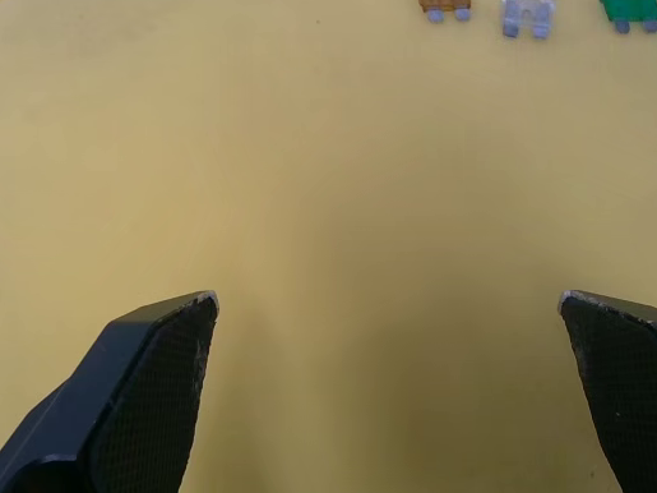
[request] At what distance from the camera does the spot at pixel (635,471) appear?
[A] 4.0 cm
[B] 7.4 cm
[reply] [B]
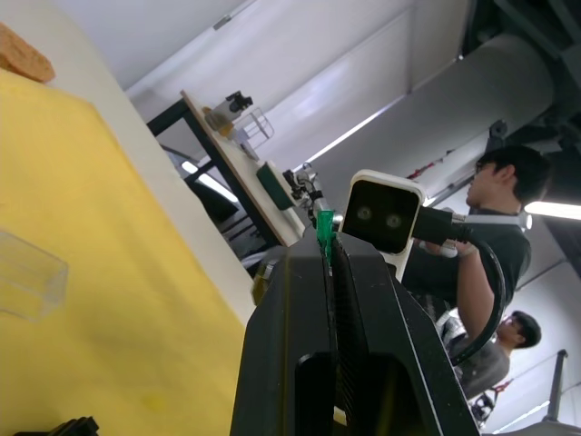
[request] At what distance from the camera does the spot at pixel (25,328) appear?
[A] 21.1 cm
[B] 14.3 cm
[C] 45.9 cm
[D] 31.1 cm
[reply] [A]
